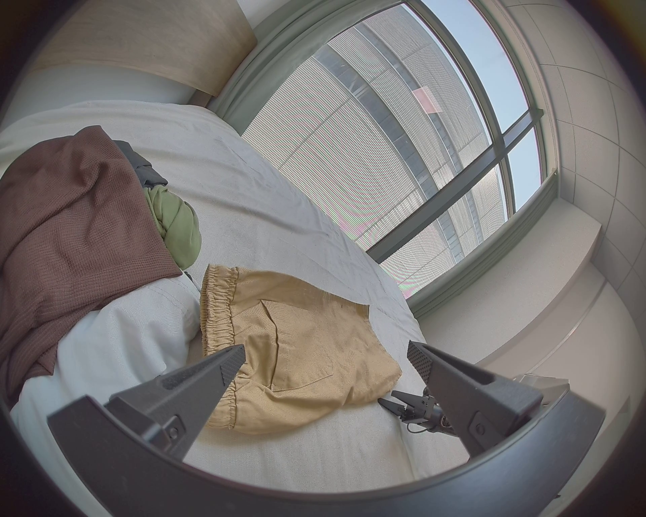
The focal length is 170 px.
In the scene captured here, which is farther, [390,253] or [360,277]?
[390,253]

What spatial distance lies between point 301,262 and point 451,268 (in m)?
1.81

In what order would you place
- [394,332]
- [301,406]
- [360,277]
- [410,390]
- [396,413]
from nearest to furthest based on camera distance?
[301,406]
[396,413]
[410,390]
[394,332]
[360,277]

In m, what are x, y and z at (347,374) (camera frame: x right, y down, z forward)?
(0.040, 0.186, 0.250)

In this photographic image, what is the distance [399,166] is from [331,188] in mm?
525

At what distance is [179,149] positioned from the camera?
31.0cm

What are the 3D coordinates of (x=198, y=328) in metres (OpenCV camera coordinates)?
(-0.137, 0.076, 0.160)

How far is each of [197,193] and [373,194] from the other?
1180mm

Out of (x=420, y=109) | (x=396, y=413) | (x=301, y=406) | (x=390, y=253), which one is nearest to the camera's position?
(x=301, y=406)

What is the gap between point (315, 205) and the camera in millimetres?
1035

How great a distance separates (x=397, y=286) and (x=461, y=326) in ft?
3.03

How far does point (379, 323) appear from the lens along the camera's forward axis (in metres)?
0.60

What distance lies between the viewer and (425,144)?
1026 mm

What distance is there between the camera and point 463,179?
3.680 ft

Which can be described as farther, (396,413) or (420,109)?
(420,109)

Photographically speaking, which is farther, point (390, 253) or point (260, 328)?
point (390, 253)

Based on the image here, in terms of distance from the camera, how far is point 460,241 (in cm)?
146.2

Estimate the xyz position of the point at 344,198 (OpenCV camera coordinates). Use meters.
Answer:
(0.153, -0.441, 1.220)

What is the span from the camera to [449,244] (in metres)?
1.47

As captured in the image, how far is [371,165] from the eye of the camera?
3.608ft

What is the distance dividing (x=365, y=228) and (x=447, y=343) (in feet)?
4.94

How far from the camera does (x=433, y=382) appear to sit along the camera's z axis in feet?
0.20

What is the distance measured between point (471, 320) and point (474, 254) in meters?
0.69
